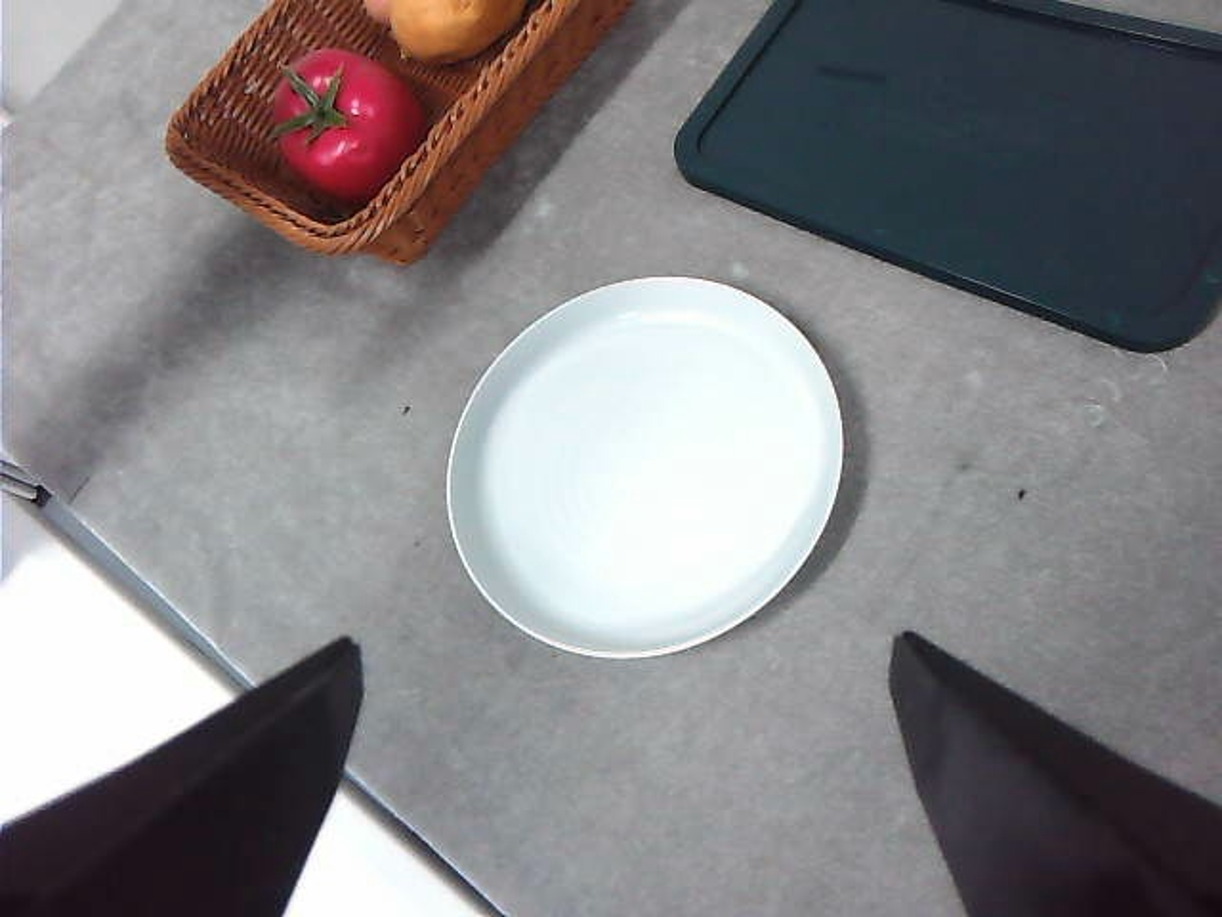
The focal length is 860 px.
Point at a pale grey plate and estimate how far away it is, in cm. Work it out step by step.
Position in the image: (646, 465)
Edge pixels: (447, 469), (842, 469)
Size in pixels = 842 - 447 = 395 px
Physical size ≈ 18.7 cm
Depth = focal length · physical size / size in pixels = 860 · 18.7 / 395 = 40.7 cm
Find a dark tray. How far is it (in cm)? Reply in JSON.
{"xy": [965, 161], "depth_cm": 41.5}
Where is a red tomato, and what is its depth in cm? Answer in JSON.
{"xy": [348, 117], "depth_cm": 45.4}
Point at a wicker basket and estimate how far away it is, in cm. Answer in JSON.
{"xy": [411, 201], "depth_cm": 44.1}
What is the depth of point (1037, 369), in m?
0.371
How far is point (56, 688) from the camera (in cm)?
45.6
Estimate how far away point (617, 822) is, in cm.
35.0
